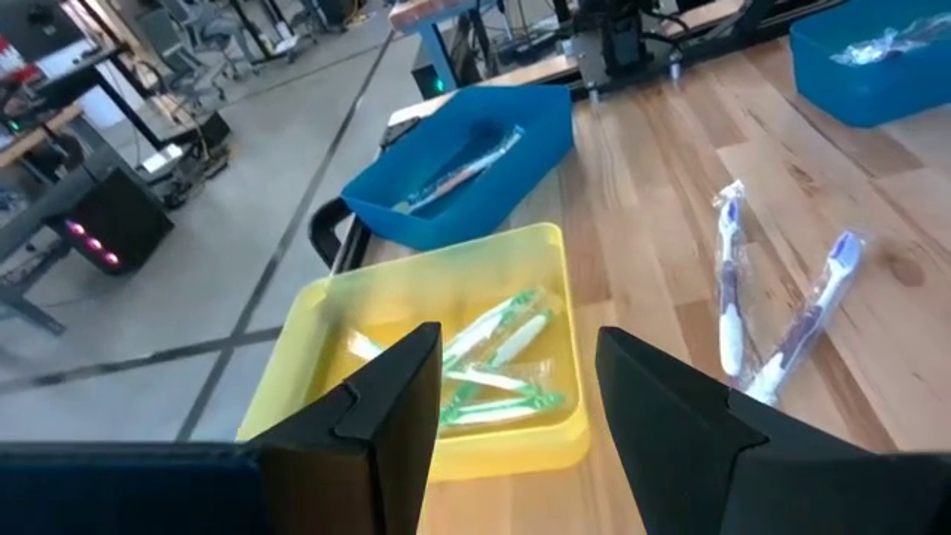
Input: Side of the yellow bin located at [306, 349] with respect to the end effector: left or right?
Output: Left.
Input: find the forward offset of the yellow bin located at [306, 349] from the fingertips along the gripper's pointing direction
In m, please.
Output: 0.297 metres.
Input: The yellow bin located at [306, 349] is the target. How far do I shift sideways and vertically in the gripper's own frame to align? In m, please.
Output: Left by 0.171 metres / down by 0.165 metres.
